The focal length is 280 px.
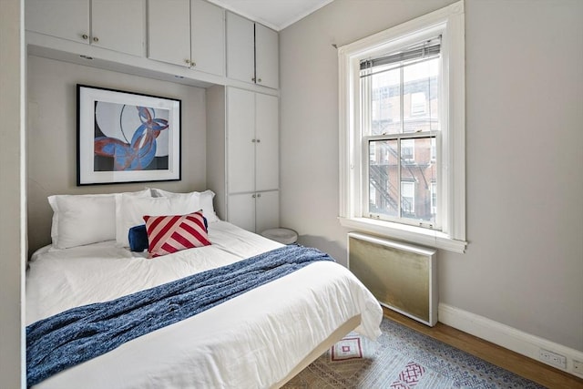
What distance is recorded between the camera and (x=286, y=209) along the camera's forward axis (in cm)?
349

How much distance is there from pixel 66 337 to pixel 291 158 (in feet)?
8.68

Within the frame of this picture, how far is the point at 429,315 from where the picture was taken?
2.17 meters

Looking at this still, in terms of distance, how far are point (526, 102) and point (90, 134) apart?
10.8ft

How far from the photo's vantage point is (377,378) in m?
1.67

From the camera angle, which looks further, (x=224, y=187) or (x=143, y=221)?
(x=224, y=187)

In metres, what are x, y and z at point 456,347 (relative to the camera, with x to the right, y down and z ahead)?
(1.14, 1.05, 1.94)

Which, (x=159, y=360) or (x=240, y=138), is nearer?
(x=159, y=360)

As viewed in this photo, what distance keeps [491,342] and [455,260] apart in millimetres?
585

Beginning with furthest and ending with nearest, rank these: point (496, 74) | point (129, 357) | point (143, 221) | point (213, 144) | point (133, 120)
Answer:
point (213, 144) > point (133, 120) > point (143, 221) > point (496, 74) > point (129, 357)

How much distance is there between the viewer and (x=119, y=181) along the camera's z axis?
104 inches

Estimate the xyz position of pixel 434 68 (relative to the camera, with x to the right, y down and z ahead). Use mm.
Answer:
(1135, -1000, 2250)

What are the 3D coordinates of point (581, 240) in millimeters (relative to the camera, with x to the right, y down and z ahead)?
(1663, 266, 1620)

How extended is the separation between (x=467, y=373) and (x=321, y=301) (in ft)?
3.42

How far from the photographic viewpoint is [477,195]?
2002mm

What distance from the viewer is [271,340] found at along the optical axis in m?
1.27

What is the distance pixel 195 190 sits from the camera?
3223 mm

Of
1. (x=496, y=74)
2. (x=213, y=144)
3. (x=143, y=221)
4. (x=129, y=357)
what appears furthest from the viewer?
(x=213, y=144)

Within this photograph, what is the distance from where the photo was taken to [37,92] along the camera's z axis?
2.24 m

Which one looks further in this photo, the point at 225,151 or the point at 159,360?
the point at 225,151

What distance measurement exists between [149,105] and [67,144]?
78cm

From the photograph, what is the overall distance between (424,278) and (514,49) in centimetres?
167

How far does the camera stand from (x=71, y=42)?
2.12 metres
